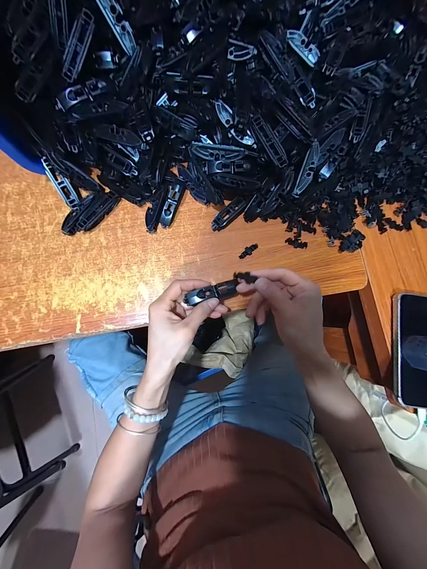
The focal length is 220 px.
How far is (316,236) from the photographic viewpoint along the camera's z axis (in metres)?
0.358

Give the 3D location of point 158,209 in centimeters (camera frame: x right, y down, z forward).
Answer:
(-8.4, -11.6, 33.3)

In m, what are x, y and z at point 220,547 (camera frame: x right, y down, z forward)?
(0.006, 0.235, 0.195)

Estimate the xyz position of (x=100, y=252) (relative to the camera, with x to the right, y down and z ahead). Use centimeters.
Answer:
(-17.4, -4.9, 33.4)

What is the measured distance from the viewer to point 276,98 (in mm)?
291

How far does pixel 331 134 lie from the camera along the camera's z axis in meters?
0.321

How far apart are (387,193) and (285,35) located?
295 millimetres

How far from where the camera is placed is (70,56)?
0.888 feet

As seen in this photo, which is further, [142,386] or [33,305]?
[33,305]

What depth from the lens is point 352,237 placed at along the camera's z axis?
352 mm

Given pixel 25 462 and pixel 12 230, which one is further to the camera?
pixel 25 462

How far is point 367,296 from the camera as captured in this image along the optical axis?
36.9 cm

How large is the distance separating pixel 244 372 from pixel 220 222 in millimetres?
332

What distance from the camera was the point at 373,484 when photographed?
0.854 ft

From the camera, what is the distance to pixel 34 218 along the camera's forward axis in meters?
0.335

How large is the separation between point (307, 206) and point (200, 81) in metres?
0.233

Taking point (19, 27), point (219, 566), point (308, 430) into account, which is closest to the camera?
point (219, 566)

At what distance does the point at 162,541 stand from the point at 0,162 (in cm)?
57.9

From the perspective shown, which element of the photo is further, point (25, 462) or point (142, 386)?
point (25, 462)

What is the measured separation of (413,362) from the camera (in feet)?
1.481

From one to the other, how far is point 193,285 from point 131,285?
118mm

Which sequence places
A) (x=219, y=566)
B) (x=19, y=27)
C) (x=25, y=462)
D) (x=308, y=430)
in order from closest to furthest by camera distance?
(x=219, y=566)
(x=19, y=27)
(x=308, y=430)
(x=25, y=462)

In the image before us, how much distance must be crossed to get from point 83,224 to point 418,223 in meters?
0.552
